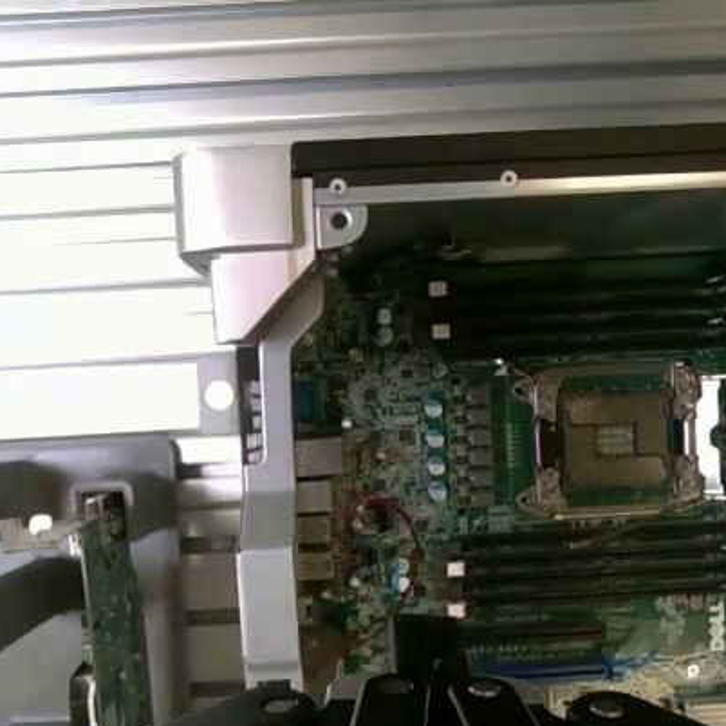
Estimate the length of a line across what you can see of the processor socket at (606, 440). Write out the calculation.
Real size ≈ 7.6 cm
Edges: (536, 444), (687, 437)
Apparent size = √((687 - 536)² + (444 - 437)²) = 151 px
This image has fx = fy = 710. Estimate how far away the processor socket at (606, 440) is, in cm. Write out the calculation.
Depth = focal length · real size / apparent size = 710 · 7.6 / 151 = 35.7 cm
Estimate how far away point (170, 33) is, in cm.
36.8
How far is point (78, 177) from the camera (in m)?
0.37
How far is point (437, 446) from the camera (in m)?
0.35
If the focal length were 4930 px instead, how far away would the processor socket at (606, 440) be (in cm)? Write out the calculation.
Depth = focal length · real size / apparent size = 4930 · 7.6 / 151 = 248.1 cm
